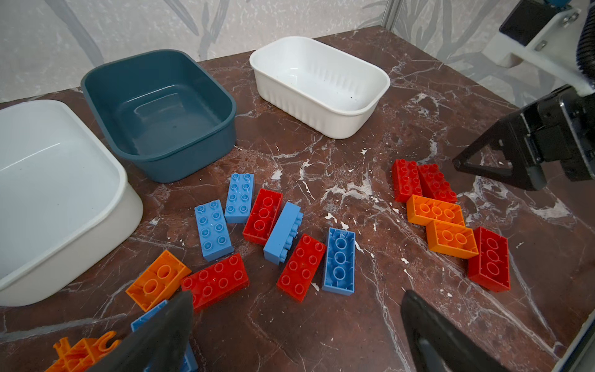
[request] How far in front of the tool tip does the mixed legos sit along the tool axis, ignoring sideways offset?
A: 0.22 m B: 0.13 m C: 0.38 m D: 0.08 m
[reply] B: 0.13 m
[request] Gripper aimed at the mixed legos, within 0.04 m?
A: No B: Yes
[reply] A: No
